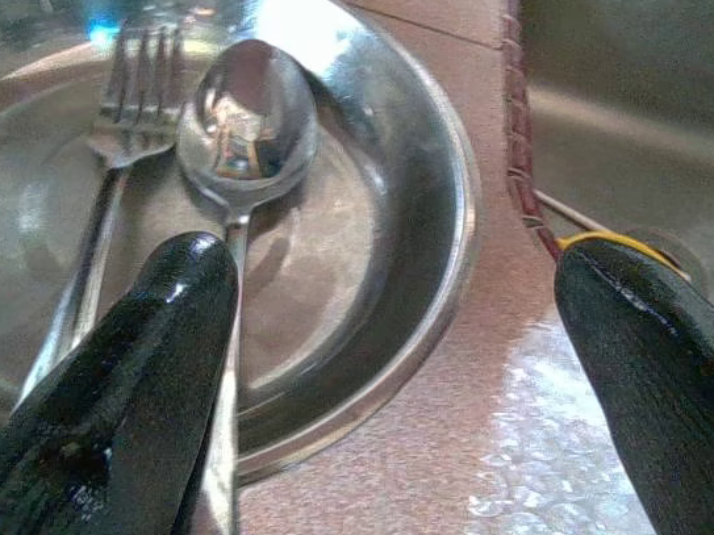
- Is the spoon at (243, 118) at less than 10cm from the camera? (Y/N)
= N
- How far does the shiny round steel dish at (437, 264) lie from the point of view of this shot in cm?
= 14.1
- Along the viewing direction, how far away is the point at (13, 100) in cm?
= 16.8
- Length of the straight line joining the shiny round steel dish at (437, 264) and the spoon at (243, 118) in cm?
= 7.1
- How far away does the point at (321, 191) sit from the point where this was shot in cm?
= 17.3
